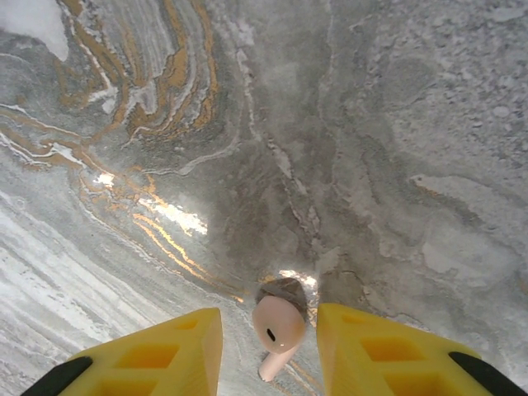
Can you work out the 3D position of the pink earbud relative to the camera? Please use x right, y up, z forward and give the numbers in meters.
=> 0.004, -0.038, 0.096
